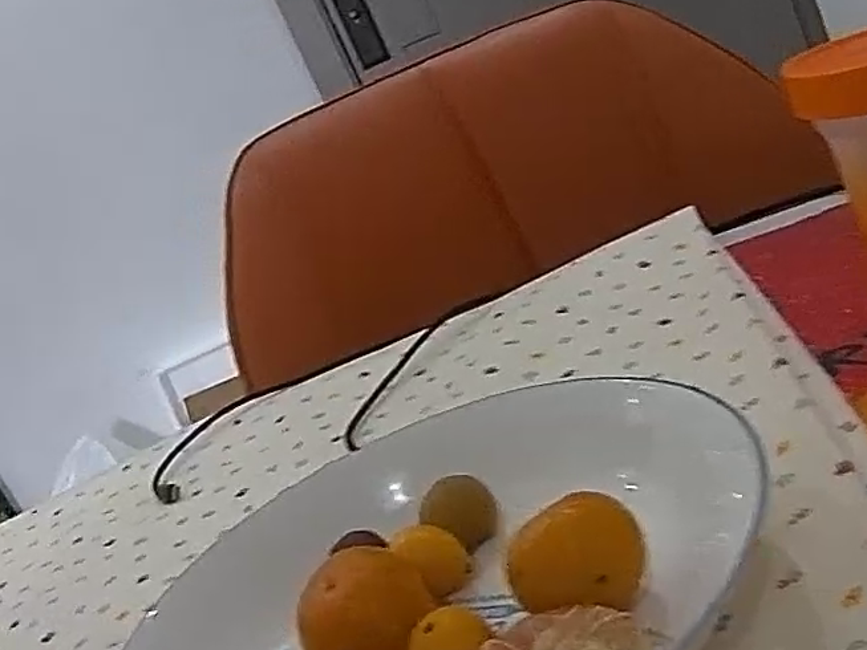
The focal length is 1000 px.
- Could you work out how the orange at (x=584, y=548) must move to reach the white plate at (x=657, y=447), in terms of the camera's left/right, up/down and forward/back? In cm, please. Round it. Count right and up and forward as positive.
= [3, 3, 5]
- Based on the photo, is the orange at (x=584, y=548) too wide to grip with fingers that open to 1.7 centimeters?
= yep
